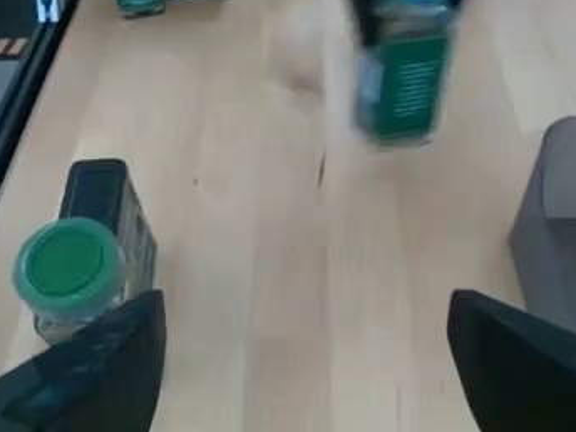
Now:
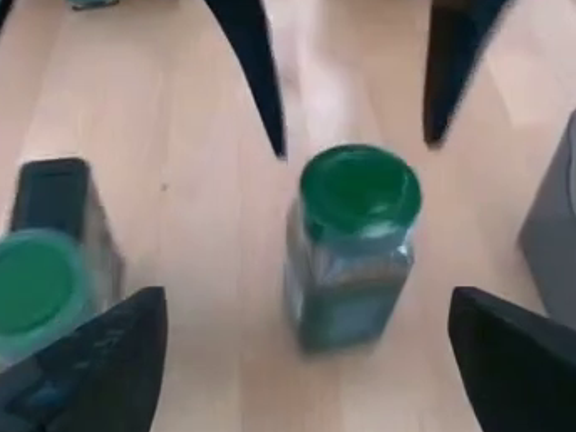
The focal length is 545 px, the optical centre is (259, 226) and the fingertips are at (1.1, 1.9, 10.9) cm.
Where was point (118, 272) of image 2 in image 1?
[151, 253]
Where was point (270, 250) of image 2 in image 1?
[284, 238]
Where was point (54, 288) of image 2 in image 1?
[90, 266]
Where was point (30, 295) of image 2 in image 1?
[72, 269]
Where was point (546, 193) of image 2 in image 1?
[528, 197]
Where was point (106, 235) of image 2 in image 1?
[141, 222]
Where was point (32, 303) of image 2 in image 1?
[73, 276]
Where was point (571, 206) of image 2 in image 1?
[544, 211]
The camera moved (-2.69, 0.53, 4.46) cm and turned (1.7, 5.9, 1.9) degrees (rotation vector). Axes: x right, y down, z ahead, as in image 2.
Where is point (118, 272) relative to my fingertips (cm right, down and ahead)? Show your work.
Same point in image 1: (151, 253)
Lens distortion: small
Without the rotation = (151, 253) rotated by (-1.7, -5.9, -1.9) degrees = (92, 275)
Parallax in x = 92 − 118 = -26 px
Pixels from centre = 92 − 259 = -167 px
Depth = (focal length × move right − pixels from centre × move ahead) ÷ parallax = (545 × (-2.69) − (-167) × 4.46) ÷ (-26) = (-1466.05 − (-744.82)) ÷ (-26) = -721.23 ÷ (-26) = 27.7 cm
Right of the camera = (x − centre x) × depth ÷ focal length = (118 − 259) × 27.7 ÷ 545 = -7.2 cm
Down from the camera = (y − centre y) × depth ÷ focal length = (272 − 226) × 27.7 ÷ 545 = 2.3 cm
From the fingertips = (right, down, depth) − fingertips = (-7.2, 2.3, 27.7) − (1.1, 1.9, 10.9) = (-8.3, 0.4, 16.8) cm
Would the fingertips close on that exact spot? no
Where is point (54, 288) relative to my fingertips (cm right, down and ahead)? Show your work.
Same point in image 1: (90, 266)
Lens distortion: small
Without the rotation = (90, 266) rotated by (-1.7, -5.9, -1.9) degrees = (27, 291)
Parallax in x = 27 − 54 = -27 px
Pixels from centre = 27 − 259 = -232 px
Depth = (focal length × move right − pixels from centre × move ahead) ÷ parallax = (545 × (-2.69) − (-232) × 4.46) ÷ (-27) = (-1466.05 − (-1034.72)) ÷ (-27) = -431.33 ÷ (-27) = 16.0 cm
Right of the camera = (x − centre x) × depth ÷ focal length = (54 − 259) × 16.0 ÷ 545 = -6.0 cm
Down from the camera = (y − centre y) × depth ÷ focal length = (288 − 226) × 16.0 ÷ 545 = 1.8 cm
From the fingertips = (right, down, depth) − fingertips = (-6.0, 1.8, 16.0) − (1.1, 1.9, 10.9) = (-7.1, -0.1, 5.1) cm
Would the fingertips close on that exact spot? no
